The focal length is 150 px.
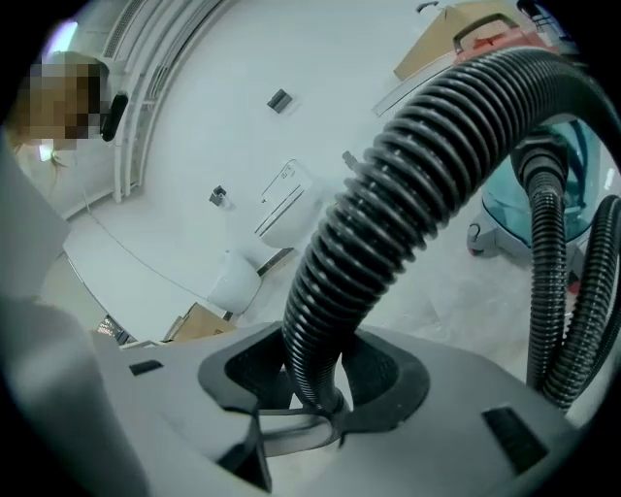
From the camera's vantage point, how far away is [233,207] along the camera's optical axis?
1.47m

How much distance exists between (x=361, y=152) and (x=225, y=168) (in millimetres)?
1289

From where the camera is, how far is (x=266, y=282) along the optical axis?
160.4cm

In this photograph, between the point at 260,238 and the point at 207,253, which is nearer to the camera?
the point at 260,238

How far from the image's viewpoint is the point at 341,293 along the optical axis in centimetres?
6.6

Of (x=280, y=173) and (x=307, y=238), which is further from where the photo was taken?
(x=280, y=173)

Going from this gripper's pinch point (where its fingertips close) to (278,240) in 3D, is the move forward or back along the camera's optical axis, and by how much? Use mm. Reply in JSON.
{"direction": "forward", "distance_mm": 590}

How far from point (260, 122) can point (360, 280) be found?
4.956 ft

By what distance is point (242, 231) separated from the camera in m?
1.64

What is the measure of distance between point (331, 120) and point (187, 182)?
169.0 cm

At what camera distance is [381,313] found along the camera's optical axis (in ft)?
1.35

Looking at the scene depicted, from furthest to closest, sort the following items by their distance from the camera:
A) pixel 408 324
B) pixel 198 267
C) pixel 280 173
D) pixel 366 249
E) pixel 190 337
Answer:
pixel 198 267, pixel 280 173, pixel 190 337, pixel 408 324, pixel 366 249

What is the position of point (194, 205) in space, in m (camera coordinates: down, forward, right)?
(-0.562, 1.504, -1.478)

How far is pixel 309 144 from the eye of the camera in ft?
3.49

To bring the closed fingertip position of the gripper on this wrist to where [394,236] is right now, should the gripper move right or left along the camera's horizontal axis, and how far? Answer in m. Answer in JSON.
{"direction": "right", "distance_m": 0.045}

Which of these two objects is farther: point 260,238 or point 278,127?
point 278,127

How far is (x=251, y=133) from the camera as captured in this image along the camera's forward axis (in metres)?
1.04

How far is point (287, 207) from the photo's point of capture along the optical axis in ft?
2.09

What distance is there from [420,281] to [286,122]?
139.4 cm

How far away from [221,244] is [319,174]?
152.5cm

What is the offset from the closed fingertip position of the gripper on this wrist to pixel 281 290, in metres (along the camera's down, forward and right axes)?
(0.267, 1.017, -0.238)

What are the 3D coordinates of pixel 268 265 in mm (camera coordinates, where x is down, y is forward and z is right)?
(202, 1893, -591)

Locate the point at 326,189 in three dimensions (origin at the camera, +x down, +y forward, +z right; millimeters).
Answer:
(-547, 1270, 122)

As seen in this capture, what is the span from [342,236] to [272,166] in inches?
55.72

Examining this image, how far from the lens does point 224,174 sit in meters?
1.27

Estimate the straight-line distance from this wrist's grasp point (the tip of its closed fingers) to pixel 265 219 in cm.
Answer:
57.3

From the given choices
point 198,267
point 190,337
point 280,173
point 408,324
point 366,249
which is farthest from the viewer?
point 198,267
